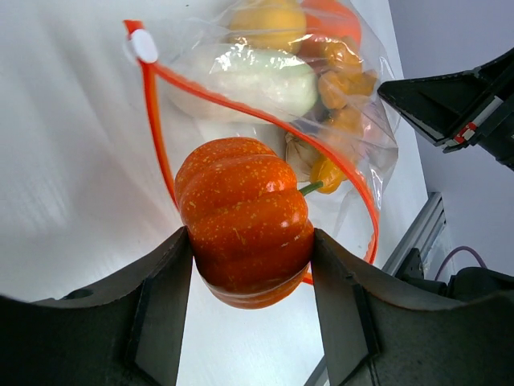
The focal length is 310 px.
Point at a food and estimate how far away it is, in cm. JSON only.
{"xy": [243, 209], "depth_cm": 11.9}
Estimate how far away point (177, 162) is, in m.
0.238
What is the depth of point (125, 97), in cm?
21.1
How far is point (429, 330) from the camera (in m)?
0.049
